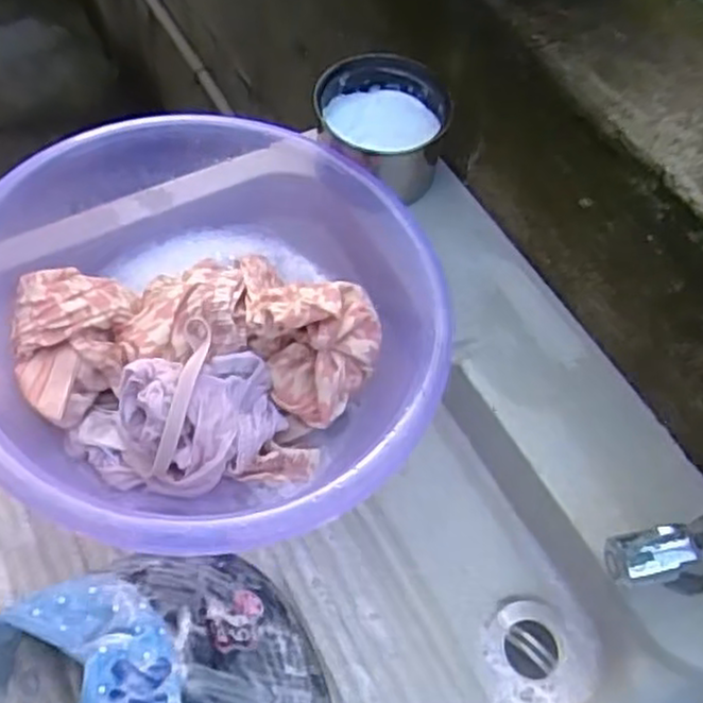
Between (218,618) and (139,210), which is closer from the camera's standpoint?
(218,618)

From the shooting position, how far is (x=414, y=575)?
21.95 inches

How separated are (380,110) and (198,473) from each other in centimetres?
32.6

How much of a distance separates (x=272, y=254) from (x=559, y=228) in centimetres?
22.3

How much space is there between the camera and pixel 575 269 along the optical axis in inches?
22.33

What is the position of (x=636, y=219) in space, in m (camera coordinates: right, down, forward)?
(0.179, -0.084, 0.496)

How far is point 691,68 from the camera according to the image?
0.507 m

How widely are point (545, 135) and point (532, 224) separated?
3.00 inches

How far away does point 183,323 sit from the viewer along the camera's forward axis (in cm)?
52.4

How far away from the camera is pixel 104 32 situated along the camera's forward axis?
5.254 feet

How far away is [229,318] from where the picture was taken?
1.737 feet

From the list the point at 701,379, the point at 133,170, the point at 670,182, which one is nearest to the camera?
the point at 670,182

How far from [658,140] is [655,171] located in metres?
0.025

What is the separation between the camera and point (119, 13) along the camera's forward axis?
59.88 inches

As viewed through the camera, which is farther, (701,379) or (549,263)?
(549,263)

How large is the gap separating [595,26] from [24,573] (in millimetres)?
514

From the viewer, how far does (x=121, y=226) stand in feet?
1.990

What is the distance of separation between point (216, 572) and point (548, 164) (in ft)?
1.149

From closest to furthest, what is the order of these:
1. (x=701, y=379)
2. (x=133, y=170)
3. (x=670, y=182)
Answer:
(x=670, y=182), (x=701, y=379), (x=133, y=170)

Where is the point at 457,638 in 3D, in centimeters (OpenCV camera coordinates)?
(6.8, 18.5, 54.0)

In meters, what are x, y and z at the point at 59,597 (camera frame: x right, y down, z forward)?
(-0.161, 0.134, 0.445)

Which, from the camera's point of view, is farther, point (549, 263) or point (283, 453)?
point (549, 263)

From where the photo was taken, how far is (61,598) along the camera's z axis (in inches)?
17.53
